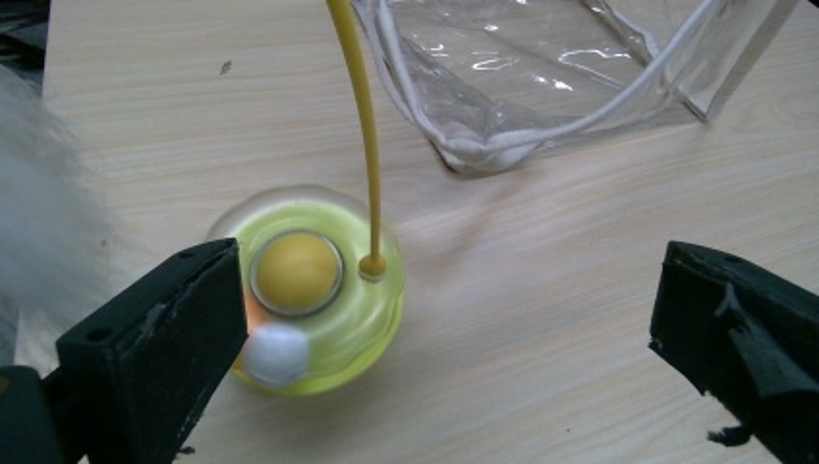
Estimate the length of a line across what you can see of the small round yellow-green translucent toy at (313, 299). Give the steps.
True size ≈ 8.9 cm
Edges: (295, 189), (329, 389)
Apparent size = √((329 - 295)² + (389 - 189)²) = 203 px
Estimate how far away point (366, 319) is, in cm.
16.9
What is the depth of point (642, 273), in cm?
26.6
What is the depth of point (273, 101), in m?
0.29
